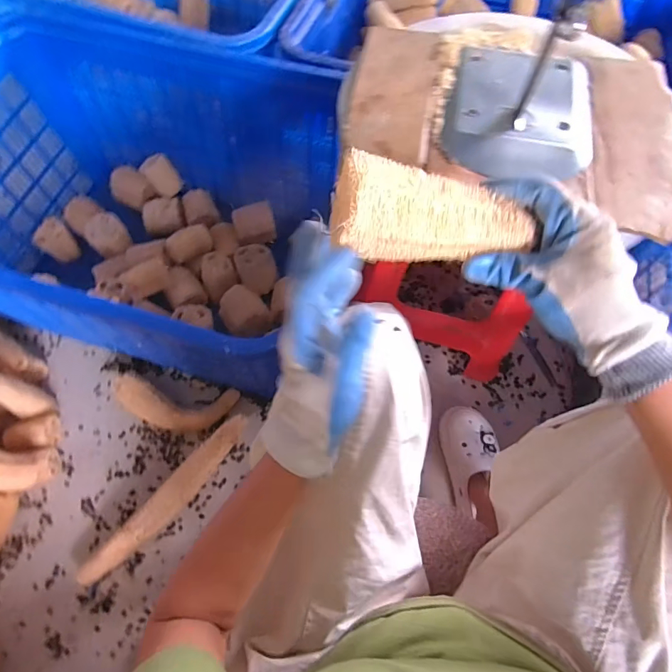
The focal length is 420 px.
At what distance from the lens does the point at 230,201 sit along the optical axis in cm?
113.5

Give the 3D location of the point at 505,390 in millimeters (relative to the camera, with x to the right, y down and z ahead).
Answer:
(381, 126, 945)

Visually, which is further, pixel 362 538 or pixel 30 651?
pixel 30 651

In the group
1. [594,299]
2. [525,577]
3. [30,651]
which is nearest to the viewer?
[594,299]

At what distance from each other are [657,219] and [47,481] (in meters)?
1.12

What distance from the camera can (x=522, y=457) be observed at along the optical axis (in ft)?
1.66

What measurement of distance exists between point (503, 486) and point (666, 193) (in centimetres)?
41.0

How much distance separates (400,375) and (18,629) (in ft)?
2.83

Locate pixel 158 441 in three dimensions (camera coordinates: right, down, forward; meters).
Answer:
(-0.379, 0.228, 0.869)

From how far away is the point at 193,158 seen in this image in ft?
3.58

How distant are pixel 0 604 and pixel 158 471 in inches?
13.87

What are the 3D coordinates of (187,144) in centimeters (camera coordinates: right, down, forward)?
(-38.2, -48.6, 106.8)

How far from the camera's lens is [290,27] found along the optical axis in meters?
0.84

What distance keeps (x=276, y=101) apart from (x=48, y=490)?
933 mm

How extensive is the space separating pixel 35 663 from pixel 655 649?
92.9cm

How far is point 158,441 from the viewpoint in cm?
86.9

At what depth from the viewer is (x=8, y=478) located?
0.73 metres

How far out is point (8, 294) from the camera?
2.524 feet

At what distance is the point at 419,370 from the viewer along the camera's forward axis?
17.57 inches

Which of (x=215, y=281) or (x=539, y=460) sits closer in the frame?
(x=539, y=460)

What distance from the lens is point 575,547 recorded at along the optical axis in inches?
15.54

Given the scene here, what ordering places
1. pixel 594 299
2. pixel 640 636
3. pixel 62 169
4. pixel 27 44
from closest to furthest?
pixel 594 299 < pixel 640 636 < pixel 27 44 < pixel 62 169

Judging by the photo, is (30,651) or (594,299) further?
(30,651)
